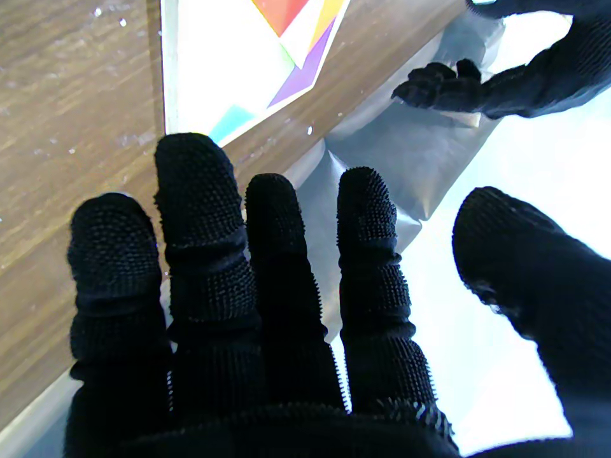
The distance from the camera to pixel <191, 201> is 7 cm.
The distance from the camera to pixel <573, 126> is 79 cm.
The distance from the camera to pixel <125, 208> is 7 cm.
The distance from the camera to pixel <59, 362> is 35 cm.
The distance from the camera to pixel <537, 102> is 22 cm.
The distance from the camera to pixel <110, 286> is 7 cm.
